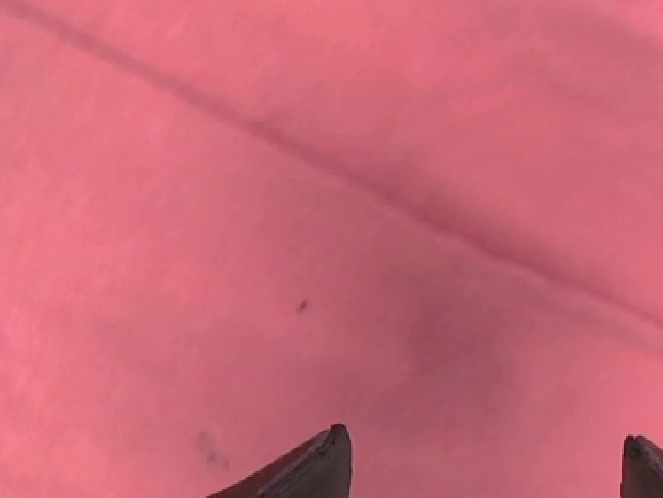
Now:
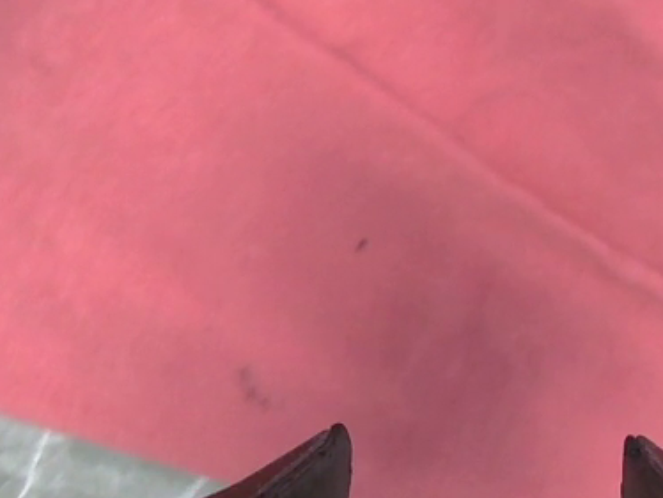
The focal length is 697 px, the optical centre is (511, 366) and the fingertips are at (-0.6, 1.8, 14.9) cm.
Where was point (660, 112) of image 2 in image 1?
[588, 142]
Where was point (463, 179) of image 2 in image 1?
[397, 232]
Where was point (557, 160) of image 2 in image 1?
[489, 201]
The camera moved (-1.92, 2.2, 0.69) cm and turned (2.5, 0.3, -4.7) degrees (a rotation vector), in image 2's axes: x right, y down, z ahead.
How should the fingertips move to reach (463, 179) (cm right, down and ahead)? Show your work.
Same point in image 1: (397, 232)
Lens distortion: small
Without the rotation = (397, 232) rotated by (-2.5, -0.3, 4.7) degrees = (404, 254)
Shift in y = 254 - 179 = 75 px
Pixels from centre = 254 - 366 = -112 px
Depth = (focal length · move down - pixels from centre · move ahead) / shift = (697 · 2.2 - (-112) · 0.69) / 75 = (1533.4 - (-77.28)) / 75 = 1610.68 / 75 = 21.5 cm
Right of the camera = (x - centre x) · depth / focal length = (463 - 511) · 21.5 / 697 = -1.5 cm
Down from the camera = (y - centre y) · depth / focal length = (179 - 366) · 21.5 / 697 = -5.8 cm
Offset = (right, down, depth) - fingertips = (-1.5, -5.8, 21.5) - (-0.6, 1.8, 14.9) = (-0.9, -7.6, 6.6) cm
If I closed now, would that point be between the fingertips? no
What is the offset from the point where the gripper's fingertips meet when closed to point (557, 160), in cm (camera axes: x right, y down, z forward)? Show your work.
Same point in image 1: (489, 201)
Lens distortion: small
Without the rotation = (489, 201) rotated by (-2.5, -0.3, 4.7) degrees = (498, 231)
Shift in y = 231 - 160 = 71 px
Pixels from centre = 231 - 366 = -135 px
Depth = (focal length · move down - pixels from centre · move ahead) / shift = (697 · 2.2 - (-135) · 0.69) / 71 = (1533.4 - (-93.15)) / 71 = 1626.55 / 71 = 22.9 cm
Right of the camera = (x - centre x) · depth / focal length = (557 - 511) · 22.9 / 697 = 1.5 cm
Down from the camera = (y - centre y) · depth / focal length = (160 - 366) · 22.9 / 697 = -6.8 cm
Offset = (right, down, depth) - fingertips = (1.5, -6.8, 22.9) - (-0.6, 1.8, 14.9) = (2.1, -8.6, 8.0) cm
If I closed now, would that point be between the fingertips? no
